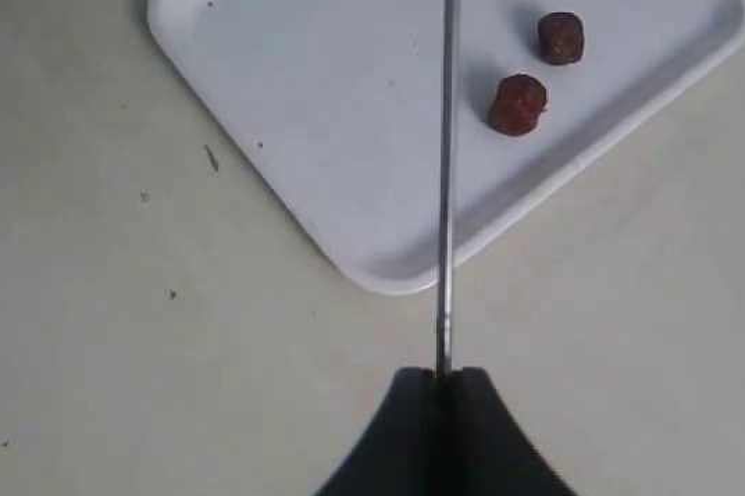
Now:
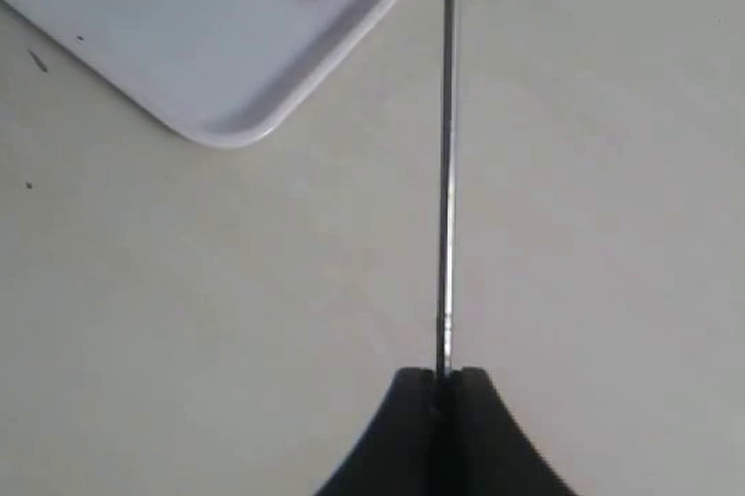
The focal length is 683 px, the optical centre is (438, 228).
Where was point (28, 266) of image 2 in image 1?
[151, 386]
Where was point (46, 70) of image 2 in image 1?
[218, 169]
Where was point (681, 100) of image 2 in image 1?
out of view
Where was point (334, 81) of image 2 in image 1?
[510, 236]
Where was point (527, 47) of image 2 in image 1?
[732, 237]
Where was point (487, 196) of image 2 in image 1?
[661, 409]
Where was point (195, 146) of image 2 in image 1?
[350, 283]
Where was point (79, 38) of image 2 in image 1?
[260, 144]
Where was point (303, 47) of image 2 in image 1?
[484, 194]
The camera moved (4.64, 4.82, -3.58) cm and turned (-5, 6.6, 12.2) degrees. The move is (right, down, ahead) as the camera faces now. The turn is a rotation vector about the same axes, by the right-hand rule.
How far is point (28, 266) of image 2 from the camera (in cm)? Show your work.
Match in image 1: (151, 386)
Lens distortion: small
With the camera's turn undone = (151, 386) rotated by (5, -6.6, -12.2) degrees = (97, 398)
Parallax in y = 398 - 266 = 132 px
Pixels from centre = 398 - 228 = 170 px
Depth = (focal length * move down - pixels from centre * move ahead) / parallax = (683 * 4.82 - 170 * (-3.58)) / 132 = (3292.06 - (-608.6)) / 132 = 3900.66 / 132 = 29.6 cm
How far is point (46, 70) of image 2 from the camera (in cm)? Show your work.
Match in image 1: (218, 169)
Lens distortion: small
With the camera's turn undone = (218, 169) rotated by (5, -6.6, -12.2) degrees = (111, 164)
Parallax in y = 164 - 70 = 94 px
Pixels from centre = 164 - 228 = -64 px
Depth = (focal length * move down - pixels from centre * move ahead) / parallax = (683 * 4.82 - (-64) * (-3.58)) / 94 = (3292.06 - 229.12) / 94 = 3062.94 / 94 = 32.6 cm
